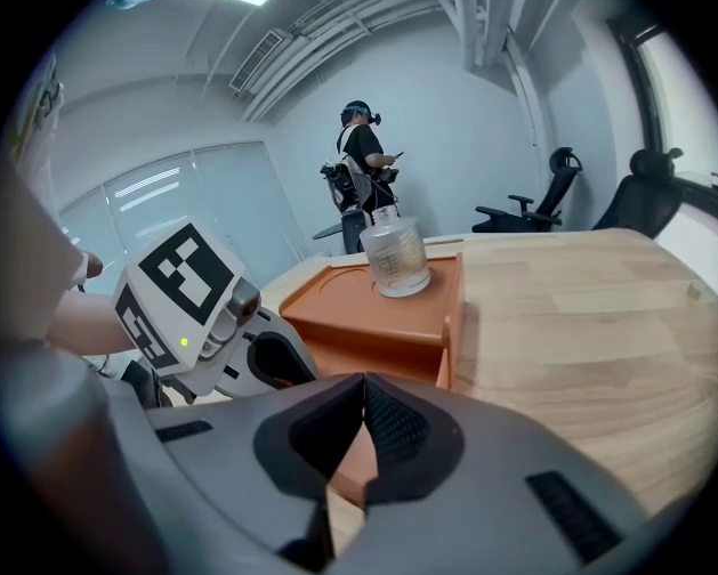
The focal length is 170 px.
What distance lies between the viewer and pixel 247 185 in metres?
1.917

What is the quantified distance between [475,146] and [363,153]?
1.280 metres

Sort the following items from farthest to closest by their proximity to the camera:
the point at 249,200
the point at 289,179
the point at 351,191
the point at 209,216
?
the point at 289,179 → the point at 249,200 → the point at 209,216 → the point at 351,191

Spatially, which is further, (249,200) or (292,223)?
(292,223)

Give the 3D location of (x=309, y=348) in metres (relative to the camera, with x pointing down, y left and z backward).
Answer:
(0.097, 0.078, -0.259)

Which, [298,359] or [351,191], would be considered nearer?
[298,359]

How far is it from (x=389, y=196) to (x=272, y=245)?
6.125 ft

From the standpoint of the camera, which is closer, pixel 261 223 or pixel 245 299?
pixel 245 299

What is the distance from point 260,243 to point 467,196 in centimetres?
260.6

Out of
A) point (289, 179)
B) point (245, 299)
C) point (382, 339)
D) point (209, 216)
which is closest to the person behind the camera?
point (245, 299)

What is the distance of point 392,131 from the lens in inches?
58.66

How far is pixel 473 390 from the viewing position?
0.134 m

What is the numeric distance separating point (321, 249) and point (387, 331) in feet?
9.124

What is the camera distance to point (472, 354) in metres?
0.168

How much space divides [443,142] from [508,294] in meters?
1.976

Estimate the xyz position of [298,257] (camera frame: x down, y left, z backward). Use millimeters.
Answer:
(-390, 780, -2140)

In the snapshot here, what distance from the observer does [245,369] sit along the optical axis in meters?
0.117

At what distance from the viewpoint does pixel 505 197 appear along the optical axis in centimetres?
132.7

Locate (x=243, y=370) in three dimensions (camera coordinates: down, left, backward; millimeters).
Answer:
(66, 92, -115)

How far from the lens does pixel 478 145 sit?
3.905 feet

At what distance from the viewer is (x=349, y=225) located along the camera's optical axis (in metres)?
1.295

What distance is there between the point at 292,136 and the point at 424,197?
6.742ft

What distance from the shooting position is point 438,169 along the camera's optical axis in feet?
4.987
